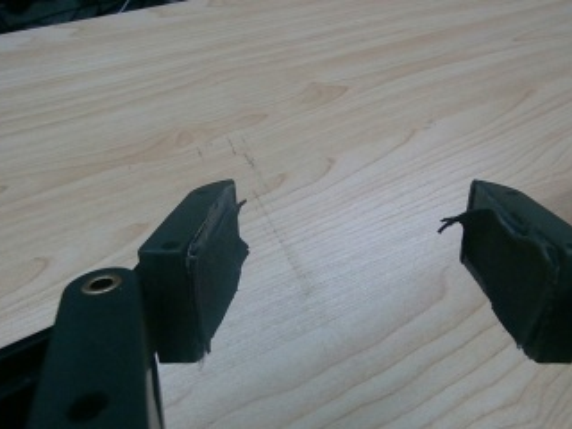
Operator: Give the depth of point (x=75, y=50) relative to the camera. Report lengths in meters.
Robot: 0.323 meters.
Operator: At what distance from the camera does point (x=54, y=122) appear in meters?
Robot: 0.271 meters.
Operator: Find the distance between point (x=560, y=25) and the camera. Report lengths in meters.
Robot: 0.338 meters.
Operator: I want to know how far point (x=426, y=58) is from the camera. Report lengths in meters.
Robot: 0.309 meters.
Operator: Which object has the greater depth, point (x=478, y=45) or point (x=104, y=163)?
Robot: Point (x=478, y=45).
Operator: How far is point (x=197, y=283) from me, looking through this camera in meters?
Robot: 0.077 meters.
